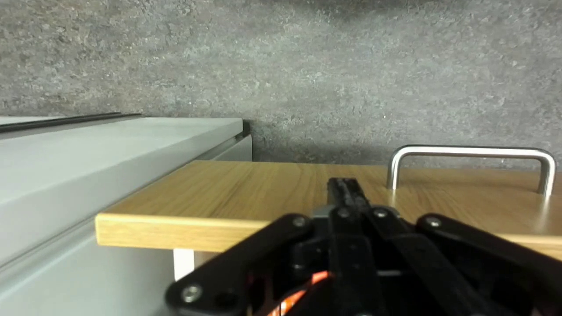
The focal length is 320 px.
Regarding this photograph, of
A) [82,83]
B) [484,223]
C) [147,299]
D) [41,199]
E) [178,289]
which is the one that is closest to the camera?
[178,289]

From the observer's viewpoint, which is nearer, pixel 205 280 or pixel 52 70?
pixel 205 280

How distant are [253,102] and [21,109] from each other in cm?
83.8

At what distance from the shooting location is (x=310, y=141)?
1000 mm

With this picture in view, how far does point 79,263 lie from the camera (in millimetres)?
268

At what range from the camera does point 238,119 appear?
895mm

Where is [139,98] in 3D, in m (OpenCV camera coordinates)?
(-0.470, -0.199, 1.065)

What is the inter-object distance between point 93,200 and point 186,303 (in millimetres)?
246

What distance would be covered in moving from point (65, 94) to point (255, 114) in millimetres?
670

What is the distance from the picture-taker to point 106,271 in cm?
30.5

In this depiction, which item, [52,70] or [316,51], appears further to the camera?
[52,70]

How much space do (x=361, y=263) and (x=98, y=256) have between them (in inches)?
11.13

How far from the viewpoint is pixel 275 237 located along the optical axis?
111mm

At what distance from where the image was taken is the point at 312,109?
983mm

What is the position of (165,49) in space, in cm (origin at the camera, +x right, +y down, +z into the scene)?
(-36.9, -34.7, 102.4)

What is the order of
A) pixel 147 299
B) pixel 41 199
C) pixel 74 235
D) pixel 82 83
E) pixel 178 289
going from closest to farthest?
pixel 178 289
pixel 41 199
pixel 74 235
pixel 147 299
pixel 82 83

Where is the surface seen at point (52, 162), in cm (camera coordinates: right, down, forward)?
(-23.9, 0.4, 33.6)

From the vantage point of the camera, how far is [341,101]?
0.968m

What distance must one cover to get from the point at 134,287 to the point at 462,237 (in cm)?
34.6

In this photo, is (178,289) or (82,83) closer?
(178,289)

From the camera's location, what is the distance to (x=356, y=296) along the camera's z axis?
76 millimetres

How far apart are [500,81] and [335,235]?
102.6 cm

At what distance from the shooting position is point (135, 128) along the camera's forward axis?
0.645 meters
